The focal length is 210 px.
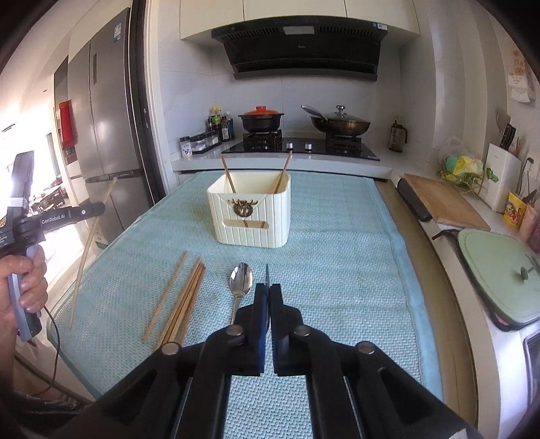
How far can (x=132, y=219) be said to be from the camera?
46.18 inches

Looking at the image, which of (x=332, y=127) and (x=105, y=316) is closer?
(x=105, y=316)

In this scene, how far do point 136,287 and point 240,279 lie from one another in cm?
22.3

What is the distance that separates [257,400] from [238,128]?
1.461 m

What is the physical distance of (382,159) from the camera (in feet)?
2.656

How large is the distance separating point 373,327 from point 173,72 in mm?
1267

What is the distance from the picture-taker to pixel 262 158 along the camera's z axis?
82.4 centimetres

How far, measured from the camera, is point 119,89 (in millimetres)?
674

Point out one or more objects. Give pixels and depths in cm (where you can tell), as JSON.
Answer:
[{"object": "cutting board", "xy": [442, 199], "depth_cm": 42.9}, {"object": "teal mat", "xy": [337, 263], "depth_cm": 39.0}, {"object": "green lid", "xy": [506, 270]}, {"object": "fridge", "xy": [108, 134], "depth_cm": 84.8}, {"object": "wok", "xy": [339, 123], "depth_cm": 80.9}, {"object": "red-lidded pot", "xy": [261, 118], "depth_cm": 94.1}]

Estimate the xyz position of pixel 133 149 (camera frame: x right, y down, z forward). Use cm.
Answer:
(-70.3, -44.4, 86.8)

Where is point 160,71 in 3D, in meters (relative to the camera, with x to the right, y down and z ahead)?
(-0.508, -0.776, 0.663)

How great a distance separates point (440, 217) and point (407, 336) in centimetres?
30.2

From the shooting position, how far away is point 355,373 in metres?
0.057

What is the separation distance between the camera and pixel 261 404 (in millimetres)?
190

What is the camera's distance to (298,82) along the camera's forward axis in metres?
1.042

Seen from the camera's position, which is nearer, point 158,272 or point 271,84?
point 158,272

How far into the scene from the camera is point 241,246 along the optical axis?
453 mm

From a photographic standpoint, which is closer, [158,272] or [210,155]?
[158,272]
